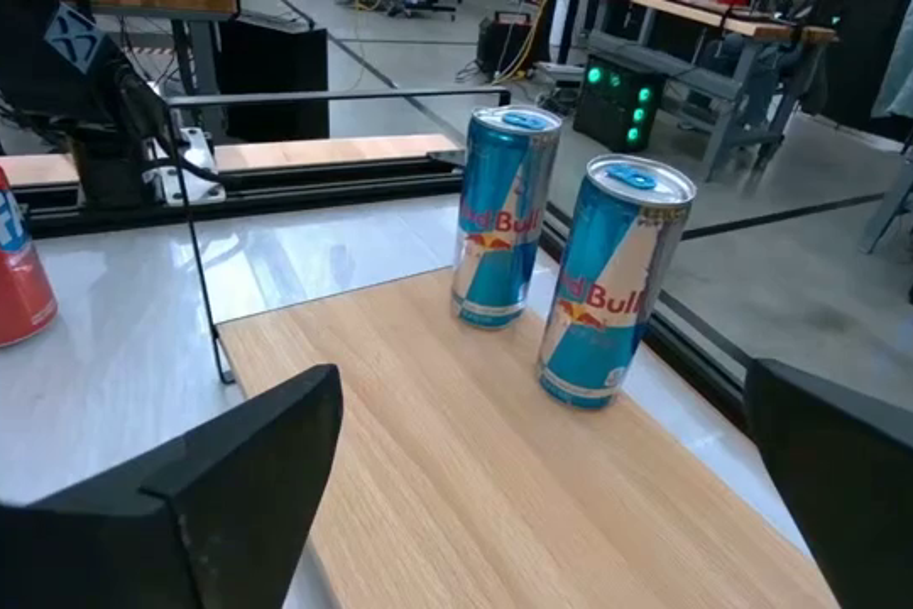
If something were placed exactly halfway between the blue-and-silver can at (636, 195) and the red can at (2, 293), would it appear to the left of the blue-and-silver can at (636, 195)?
Yes.
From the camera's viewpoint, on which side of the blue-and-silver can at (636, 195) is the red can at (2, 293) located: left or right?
Left.
